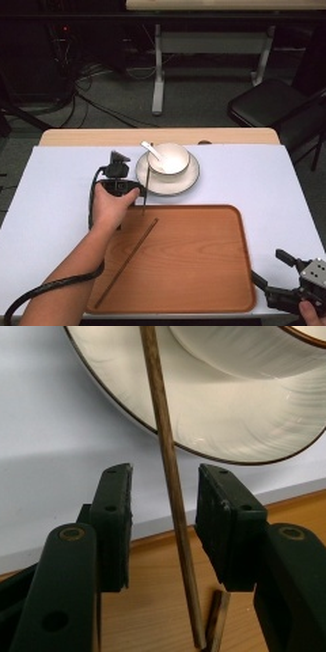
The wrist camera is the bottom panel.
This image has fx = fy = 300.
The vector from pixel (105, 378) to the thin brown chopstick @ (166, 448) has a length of five centimetres.
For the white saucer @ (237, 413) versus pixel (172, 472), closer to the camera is pixel (172, 472).
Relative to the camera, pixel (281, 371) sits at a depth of thirteen centimetres.
